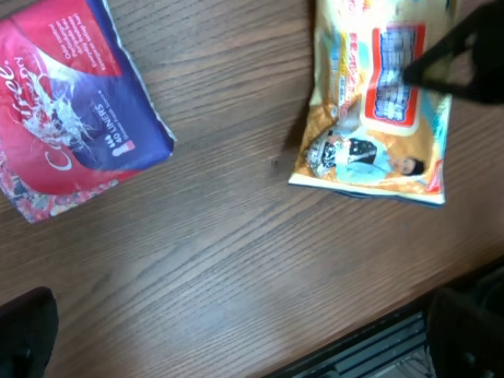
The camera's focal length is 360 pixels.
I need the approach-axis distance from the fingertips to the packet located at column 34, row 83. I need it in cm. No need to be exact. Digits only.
16
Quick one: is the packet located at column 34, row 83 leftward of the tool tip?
yes
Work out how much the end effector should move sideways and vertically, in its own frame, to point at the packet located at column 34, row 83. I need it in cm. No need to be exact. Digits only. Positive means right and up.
-13, 3
